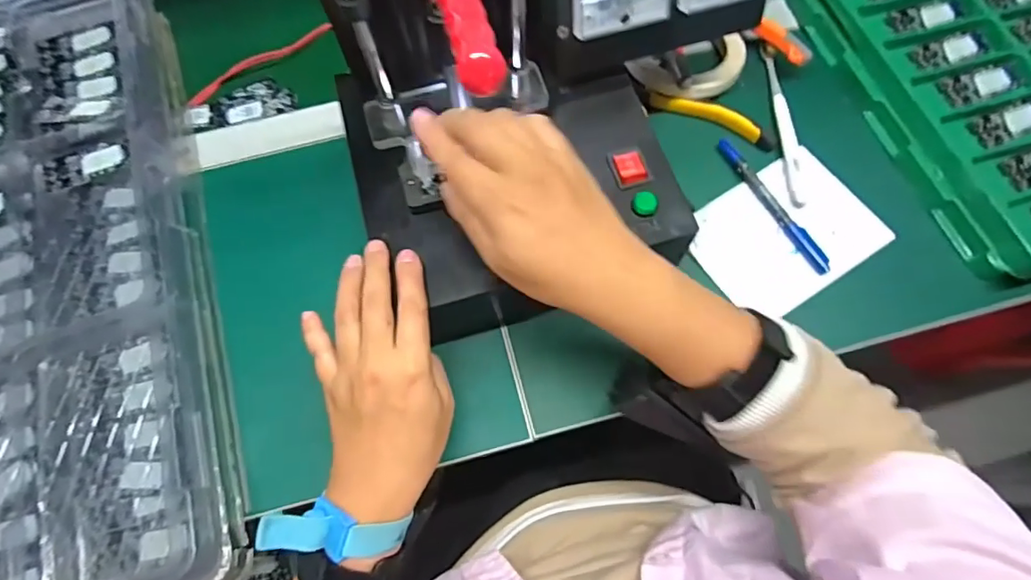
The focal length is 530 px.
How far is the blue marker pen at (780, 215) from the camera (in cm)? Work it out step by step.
Edge pixels: (719, 141), (828, 272)
Real size parallel to the image plane ~ 13.8 cm
Apparent size = sqrt((828 - 719)**2 + (272 - 141)**2) = 170 px
Depth = focal length * real size / apparent size = 530 * 13.8 / 170 = 43.0 cm
